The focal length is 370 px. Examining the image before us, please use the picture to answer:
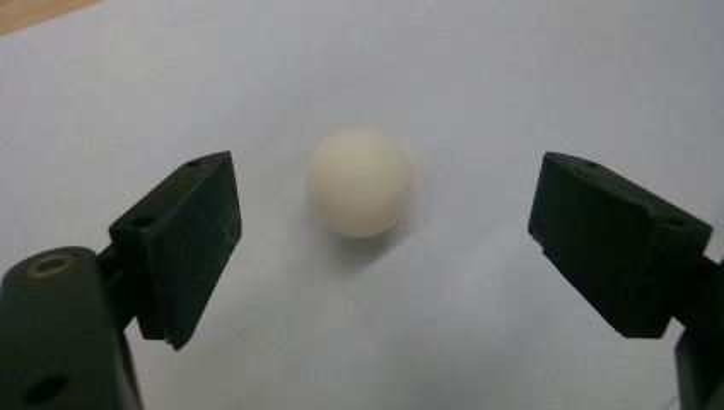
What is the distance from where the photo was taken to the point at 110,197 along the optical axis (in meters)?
0.154

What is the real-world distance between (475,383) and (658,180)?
0.126 metres

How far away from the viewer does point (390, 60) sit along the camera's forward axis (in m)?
0.190

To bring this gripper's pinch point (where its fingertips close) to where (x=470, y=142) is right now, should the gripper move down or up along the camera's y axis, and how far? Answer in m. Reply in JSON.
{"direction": "up", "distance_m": 0.024}

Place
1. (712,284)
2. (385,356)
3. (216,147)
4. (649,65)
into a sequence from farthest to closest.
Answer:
(649,65) → (216,147) → (385,356) → (712,284)

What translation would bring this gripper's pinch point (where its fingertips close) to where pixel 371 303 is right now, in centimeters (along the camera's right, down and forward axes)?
(-0.1, 4.2, 3.2)

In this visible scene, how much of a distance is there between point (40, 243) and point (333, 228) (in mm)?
118

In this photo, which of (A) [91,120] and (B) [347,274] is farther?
(A) [91,120]

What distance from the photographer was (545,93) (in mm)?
184

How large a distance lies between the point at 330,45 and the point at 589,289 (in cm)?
16.5

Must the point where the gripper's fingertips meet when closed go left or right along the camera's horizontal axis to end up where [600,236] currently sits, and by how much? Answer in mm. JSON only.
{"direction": "right", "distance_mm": 46}

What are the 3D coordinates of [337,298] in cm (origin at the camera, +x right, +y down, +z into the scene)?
(-0.9, 3.5, 14.0)

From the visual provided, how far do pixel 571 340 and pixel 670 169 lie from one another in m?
0.098

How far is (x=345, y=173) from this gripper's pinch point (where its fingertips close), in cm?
1.9

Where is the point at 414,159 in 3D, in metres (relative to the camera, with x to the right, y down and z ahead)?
(0.023, -0.020, 0.166)

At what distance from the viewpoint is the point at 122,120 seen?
6.69 inches

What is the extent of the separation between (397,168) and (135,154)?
0.118 m

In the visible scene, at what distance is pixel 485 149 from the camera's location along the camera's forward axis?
6.68 inches

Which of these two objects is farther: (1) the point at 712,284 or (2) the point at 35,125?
(2) the point at 35,125

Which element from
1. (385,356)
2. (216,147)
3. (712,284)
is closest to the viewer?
(712,284)

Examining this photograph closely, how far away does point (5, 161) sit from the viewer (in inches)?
6.27

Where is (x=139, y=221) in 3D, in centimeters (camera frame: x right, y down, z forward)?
(-4.2, 0.3, 6.9)

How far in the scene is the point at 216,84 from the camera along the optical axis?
0.180 m

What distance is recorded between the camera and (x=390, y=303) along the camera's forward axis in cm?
14.0

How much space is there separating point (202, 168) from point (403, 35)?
0.491 ft

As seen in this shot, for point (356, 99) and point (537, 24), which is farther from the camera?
point (537, 24)

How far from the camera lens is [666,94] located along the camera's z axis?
187 mm
